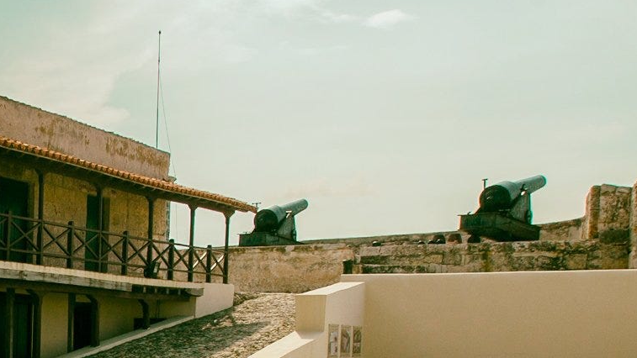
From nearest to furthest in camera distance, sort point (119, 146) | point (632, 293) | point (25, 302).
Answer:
point (632, 293) < point (25, 302) < point (119, 146)

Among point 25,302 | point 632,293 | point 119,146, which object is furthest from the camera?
point 119,146

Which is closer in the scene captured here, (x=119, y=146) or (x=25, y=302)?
(x=25, y=302)

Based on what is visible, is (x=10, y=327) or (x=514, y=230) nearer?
(x=10, y=327)

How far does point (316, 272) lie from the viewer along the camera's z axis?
21781mm

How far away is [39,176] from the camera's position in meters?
15.9

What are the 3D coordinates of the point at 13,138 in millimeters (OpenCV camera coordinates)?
(-5872, -781, 18047)

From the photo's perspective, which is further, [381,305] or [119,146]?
[119,146]

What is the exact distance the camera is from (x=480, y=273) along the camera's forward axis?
50.7ft

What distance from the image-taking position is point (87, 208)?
1902 centimetres

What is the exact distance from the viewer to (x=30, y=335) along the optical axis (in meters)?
16.9

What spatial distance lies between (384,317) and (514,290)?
2.39m

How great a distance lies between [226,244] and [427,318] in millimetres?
5674

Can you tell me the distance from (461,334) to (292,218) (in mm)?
10876

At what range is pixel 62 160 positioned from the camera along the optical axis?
15811mm

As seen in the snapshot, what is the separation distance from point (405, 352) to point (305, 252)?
21.2ft

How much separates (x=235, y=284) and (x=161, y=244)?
3040 millimetres

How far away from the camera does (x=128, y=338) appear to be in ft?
57.3

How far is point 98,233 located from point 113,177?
44.7 inches

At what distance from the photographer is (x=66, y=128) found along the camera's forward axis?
64.5ft

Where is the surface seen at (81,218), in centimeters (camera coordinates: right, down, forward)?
(-477, 79, 1871)

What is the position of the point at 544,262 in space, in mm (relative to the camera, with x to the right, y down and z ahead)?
(4542, 1679, 18273)

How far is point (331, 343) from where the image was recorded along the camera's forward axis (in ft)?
48.6
